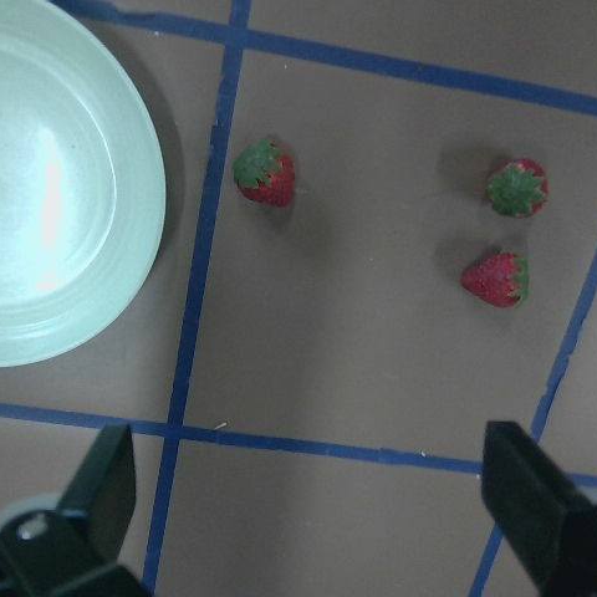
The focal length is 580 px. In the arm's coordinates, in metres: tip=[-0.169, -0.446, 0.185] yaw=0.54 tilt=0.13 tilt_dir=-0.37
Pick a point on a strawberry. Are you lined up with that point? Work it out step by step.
Strawberry: pixel (264, 167)
Spot straight below the gripper: (265, 265)
Offset right in the picture ≈ -0.001 m
Offset up in the picture ≈ 0.058 m
Picture right, in the arm's axes = (cos(yaw), sin(yaw)) = (cos(0.54), sin(0.54)) = (0.858, 0.514)
Picture up, in the arm's axes = (-sin(yaw), cos(yaw)) = (-0.514, 0.858)
Move = offset right * picture right + offset up * picture up = -0.001 * (0.858, 0.514) + 0.058 * (-0.514, 0.858) = (-0.031, 0.049) m
New position = tip + move = (-0.169, -0.446) + (-0.031, 0.049) = (-0.200, -0.397) m
Length of the move = sqrt((-0.031)^2 + 0.049^2) = 0.058 m
Lined up (within 0.02 m)? 0.058 >= 0.02, so no
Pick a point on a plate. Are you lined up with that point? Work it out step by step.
Plate: pixel (10, 167)
Spot straight below the gripper: (265, 265)
Offset right in the picture ≈ -0.134 m
Offset up in the picture ≈ 0.060 m
Picture right, in the arm's axes = (cos(yaw), sin(yaw)) = (cos(0.54), sin(0.54)) = (0.858, 0.514)
Picture up, in the arm's axes = (-sin(yaw), cos(yaw)) = (-0.514, 0.858)
Move = offset right * picture right + offset up * picture up = -0.134 * (0.858, 0.514) + 0.060 * (-0.514, 0.858) = (-0.146, -0.017) m
New position = tip + move = (-0.169, -0.446) + (-0.146, -0.017) = (-0.315, -0.463) m
Length of the move = sqrt((-0.146)^2 + (-0.017)^2) = 0.147 m
Lined up (within 0.02 m)? 0.147 >= 0.02, so no
